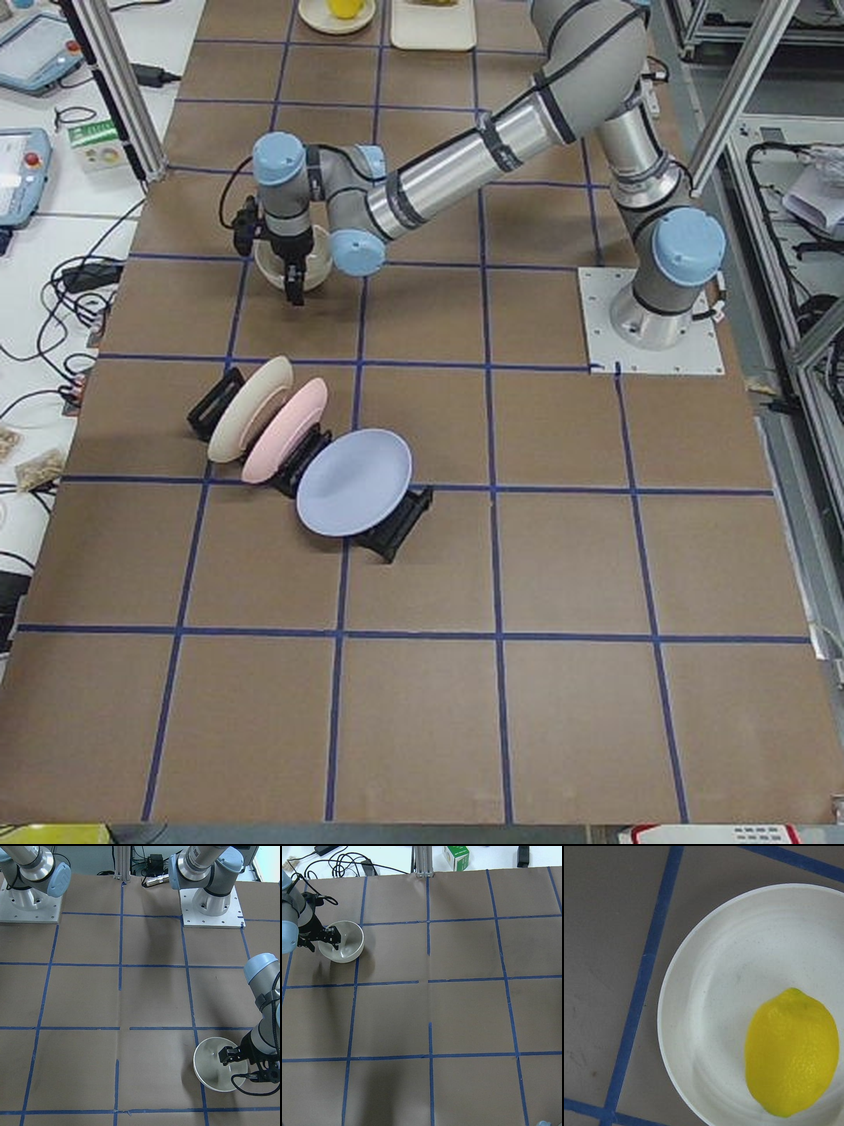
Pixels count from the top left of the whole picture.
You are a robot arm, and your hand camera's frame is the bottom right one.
### Let me check the distance from the shallow round cream plate at [703, 967] to the smooth bright yellow oval lemon at [793, 1052]. In meters, please. Reply in plain English.
The direct distance between the shallow round cream plate at [703, 967] and the smooth bright yellow oval lemon at [793, 1052] works out to 0.098 m.

### Determine the physical width of the smooth bright yellow oval lemon at [793, 1052]. In meters, please. Reply in plain English.
In reality, the smooth bright yellow oval lemon at [793, 1052] is 0.065 m wide.

### What distance is the smooth bright yellow oval lemon at [793, 1052] from the camera at in meters? Reply in plain English.
As far as I can tell, the smooth bright yellow oval lemon at [793, 1052] is 0.207 m from the camera.

